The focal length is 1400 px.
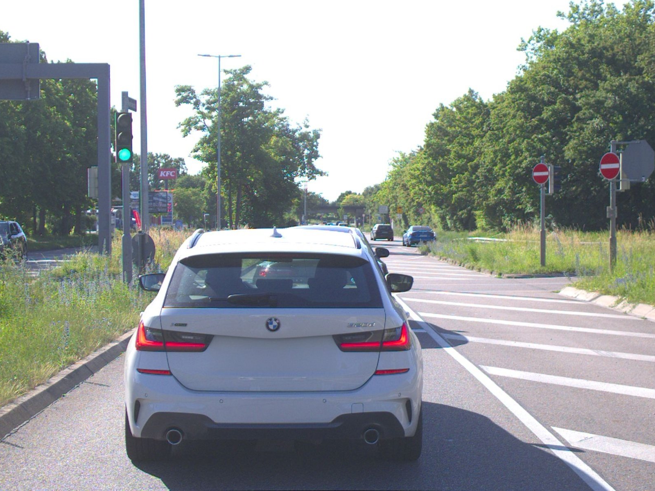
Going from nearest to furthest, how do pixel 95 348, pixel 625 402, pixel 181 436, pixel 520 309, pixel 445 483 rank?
pixel 181 436 → pixel 445 483 → pixel 625 402 → pixel 95 348 → pixel 520 309

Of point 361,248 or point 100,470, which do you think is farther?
point 361,248

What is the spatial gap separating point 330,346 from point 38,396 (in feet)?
14.1

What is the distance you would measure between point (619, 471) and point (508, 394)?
3725 mm

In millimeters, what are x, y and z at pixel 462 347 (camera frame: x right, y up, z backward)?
(1633, -1228, -16961)

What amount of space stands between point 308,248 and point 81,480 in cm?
188

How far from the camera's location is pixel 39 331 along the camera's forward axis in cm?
1478

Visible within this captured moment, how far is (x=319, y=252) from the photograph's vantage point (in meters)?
8.25

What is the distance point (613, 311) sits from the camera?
79.1 ft

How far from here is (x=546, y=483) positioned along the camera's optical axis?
26.8ft

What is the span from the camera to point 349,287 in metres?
7.87

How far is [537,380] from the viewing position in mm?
13474

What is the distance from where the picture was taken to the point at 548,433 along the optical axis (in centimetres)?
1011

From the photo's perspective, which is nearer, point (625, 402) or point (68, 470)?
point (68, 470)

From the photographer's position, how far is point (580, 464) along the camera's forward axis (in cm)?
885

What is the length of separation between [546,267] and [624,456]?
31267 mm

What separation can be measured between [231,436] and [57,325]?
838cm

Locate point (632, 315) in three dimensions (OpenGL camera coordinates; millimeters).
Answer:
(4975, -1130, -22919)

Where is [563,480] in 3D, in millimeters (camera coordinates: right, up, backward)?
(1382, -1371, -8228)

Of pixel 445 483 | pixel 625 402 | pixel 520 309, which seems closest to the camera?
pixel 445 483

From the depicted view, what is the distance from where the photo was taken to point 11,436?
9.67m

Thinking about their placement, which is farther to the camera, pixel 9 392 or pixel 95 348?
pixel 95 348

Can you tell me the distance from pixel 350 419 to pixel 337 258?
96 cm
